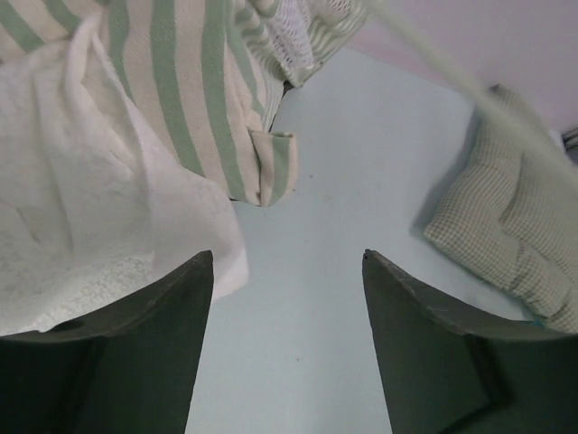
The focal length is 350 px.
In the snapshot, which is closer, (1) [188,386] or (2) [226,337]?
(1) [188,386]

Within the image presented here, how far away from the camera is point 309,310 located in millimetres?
395

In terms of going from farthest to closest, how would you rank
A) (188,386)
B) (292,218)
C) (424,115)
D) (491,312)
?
(424,115) → (491,312) → (292,218) → (188,386)

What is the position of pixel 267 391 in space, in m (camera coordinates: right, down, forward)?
(-0.024, 0.172, 0.350)

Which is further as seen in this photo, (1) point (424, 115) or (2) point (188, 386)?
(1) point (424, 115)

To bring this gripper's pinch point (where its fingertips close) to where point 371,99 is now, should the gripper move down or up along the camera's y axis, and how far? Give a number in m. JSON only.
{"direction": "up", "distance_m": 0.203}

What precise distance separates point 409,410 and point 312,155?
39.7 cm

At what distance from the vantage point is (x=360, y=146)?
1.660 feet

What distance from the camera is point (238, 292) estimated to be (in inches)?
14.63

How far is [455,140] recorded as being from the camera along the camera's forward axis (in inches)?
23.36

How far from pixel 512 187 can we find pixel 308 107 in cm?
34.1

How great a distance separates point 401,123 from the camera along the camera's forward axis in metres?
0.56

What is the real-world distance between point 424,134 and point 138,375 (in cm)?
57.4

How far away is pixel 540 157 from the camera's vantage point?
613 mm

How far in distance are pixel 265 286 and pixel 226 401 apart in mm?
118

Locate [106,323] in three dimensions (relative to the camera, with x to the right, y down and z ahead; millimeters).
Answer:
(-41, 23, 78)

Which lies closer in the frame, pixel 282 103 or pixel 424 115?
pixel 282 103

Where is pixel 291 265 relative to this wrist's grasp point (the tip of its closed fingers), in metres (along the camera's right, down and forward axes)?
(0.001, 0.034, 0.255)

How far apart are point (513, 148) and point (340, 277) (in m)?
0.39

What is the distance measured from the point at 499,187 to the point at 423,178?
113mm

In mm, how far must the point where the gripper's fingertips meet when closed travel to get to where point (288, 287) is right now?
252

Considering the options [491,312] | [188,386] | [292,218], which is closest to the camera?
[188,386]

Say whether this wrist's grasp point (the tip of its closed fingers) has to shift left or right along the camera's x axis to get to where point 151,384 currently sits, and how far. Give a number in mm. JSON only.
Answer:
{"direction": "left", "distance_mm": 32}

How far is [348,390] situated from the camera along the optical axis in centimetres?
38.2

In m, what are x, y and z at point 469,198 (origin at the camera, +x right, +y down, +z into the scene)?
(0.247, -0.030, 0.490)

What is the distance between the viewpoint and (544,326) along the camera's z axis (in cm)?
50.8

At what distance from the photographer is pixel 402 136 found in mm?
546
